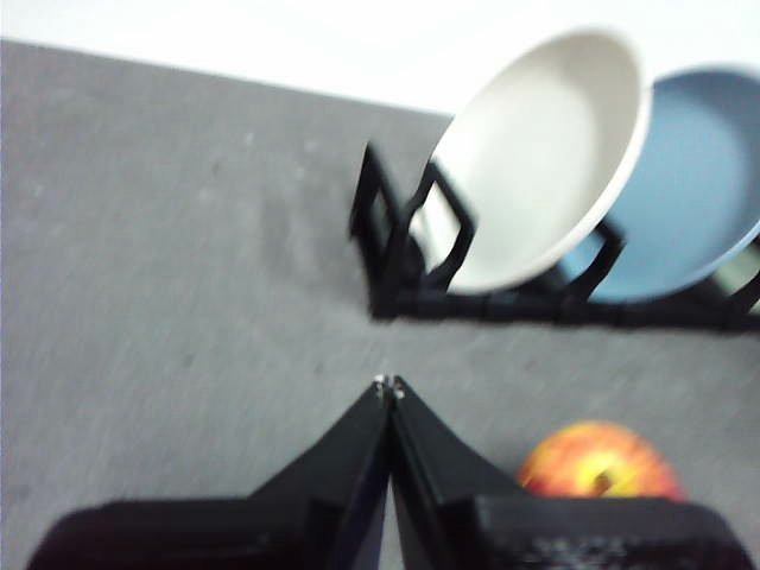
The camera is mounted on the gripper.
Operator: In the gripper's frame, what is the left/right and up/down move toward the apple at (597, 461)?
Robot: Right 3.6 in, down 3.2 in
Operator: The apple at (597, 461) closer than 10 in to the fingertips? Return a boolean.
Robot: True
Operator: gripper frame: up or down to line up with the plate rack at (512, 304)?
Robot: Down
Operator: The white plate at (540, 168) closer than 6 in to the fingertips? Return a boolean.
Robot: False
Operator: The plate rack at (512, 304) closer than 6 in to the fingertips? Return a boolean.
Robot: False
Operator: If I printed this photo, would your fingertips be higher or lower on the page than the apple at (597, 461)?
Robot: Higher
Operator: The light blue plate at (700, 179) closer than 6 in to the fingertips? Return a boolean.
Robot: False
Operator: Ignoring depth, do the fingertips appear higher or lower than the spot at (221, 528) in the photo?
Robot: Higher
